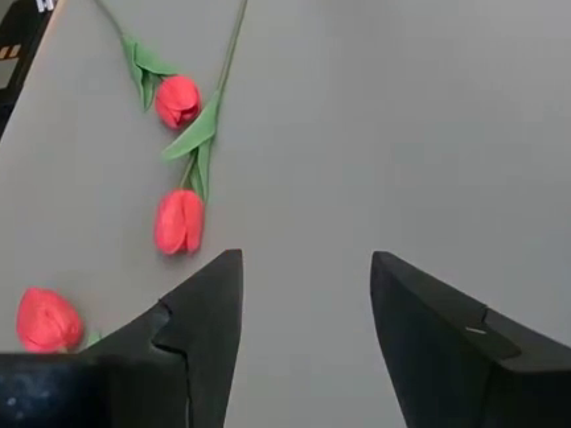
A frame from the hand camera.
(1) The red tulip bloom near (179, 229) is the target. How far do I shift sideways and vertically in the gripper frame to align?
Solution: 7.0 cm to the left, 6.5 cm down
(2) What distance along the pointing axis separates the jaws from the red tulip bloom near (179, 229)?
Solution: 15.6 cm
